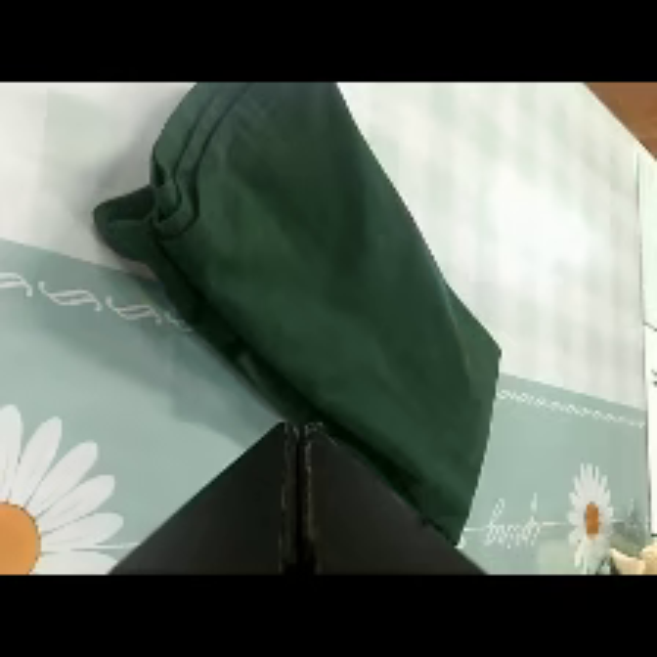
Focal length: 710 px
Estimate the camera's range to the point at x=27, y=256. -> Roughly 31.6cm.
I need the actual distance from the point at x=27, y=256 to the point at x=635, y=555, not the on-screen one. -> Roughly 75.1cm.
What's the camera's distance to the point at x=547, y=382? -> Roughly 68.7cm.
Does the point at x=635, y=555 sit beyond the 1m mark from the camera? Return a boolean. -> False
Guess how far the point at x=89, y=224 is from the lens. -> Roughly 34.0cm.
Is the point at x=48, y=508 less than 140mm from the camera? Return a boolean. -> False
